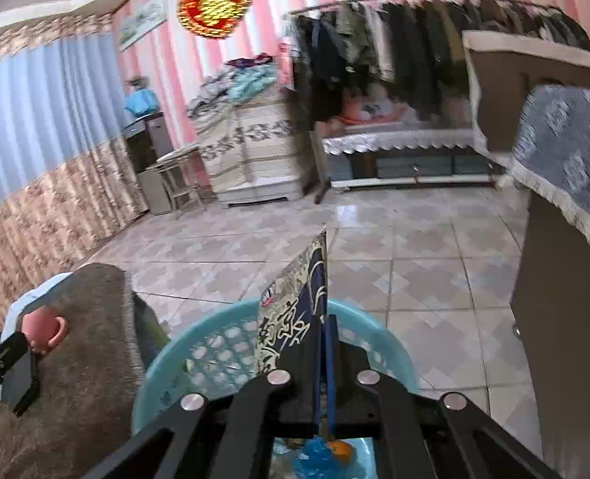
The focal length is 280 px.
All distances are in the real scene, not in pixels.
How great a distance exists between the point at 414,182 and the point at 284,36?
1275mm

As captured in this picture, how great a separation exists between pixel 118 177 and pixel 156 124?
0.675 meters

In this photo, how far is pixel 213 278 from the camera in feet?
4.369

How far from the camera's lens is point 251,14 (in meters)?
1.719

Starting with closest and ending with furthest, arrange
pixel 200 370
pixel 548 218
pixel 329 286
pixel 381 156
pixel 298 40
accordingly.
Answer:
pixel 200 370 < pixel 548 218 < pixel 329 286 < pixel 298 40 < pixel 381 156

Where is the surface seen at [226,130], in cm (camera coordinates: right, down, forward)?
(-49.4, -77.2, 183.1)

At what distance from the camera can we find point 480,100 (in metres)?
1.055

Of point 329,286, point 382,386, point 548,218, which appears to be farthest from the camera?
point 329,286

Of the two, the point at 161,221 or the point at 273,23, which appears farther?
the point at 161,221

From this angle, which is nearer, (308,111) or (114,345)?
(114,345)

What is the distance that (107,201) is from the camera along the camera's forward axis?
2.362m

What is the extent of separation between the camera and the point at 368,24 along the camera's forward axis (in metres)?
1.220

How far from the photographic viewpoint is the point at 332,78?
140.9cm

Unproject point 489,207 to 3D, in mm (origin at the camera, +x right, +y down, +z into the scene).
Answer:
(1087, -192, 1291)

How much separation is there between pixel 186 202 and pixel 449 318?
2540mm

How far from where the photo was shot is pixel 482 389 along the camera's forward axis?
52.2cm

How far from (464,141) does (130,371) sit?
6.105 feet

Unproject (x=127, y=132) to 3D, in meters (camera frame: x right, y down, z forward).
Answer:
(-1.746, -1.102, 2.338)

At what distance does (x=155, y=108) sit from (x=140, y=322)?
268.4cm

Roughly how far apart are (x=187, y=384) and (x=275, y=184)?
1775 mm

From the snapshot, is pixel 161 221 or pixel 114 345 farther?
pixel 161 221

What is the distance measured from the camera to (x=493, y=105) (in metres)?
1.041

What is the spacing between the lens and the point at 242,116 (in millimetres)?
1740
